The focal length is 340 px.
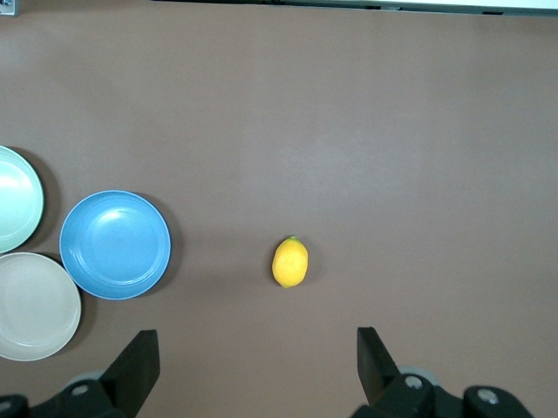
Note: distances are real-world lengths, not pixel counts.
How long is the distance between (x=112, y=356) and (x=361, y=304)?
1.586 ft

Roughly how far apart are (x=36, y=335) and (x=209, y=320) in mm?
323

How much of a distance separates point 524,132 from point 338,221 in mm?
384

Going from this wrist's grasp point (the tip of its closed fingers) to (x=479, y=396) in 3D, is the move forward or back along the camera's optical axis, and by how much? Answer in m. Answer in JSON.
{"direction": "back", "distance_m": 0.068}

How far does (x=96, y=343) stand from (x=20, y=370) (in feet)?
0.50

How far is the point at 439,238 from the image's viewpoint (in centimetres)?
63.2

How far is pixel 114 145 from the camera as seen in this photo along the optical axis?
2.027 feet

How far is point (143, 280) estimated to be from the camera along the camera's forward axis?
2.023ft

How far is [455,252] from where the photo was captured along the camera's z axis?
0.63 meters

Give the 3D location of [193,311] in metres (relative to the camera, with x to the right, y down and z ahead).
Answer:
(-0.165, 0.191, 0.635)

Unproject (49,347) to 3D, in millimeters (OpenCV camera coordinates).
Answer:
(-429, 255, 618)

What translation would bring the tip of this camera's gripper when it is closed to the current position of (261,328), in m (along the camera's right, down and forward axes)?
(-0.025, 0.165, 0.475)

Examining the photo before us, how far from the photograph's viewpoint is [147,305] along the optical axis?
0.63 m

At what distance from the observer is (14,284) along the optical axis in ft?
2.02

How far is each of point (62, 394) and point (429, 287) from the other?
64.4cm

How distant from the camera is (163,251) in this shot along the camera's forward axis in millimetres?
615

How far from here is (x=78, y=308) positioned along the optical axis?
617 mm

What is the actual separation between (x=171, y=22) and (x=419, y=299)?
2.264 feet

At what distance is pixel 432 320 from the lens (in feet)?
2.10

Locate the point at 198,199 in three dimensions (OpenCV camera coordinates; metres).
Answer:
(-0.153, -0.020, 0.625)

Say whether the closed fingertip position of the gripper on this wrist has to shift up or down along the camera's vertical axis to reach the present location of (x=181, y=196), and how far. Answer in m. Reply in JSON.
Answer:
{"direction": "up", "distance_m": 0.086}

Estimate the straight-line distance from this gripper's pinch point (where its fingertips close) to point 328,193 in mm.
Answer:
481
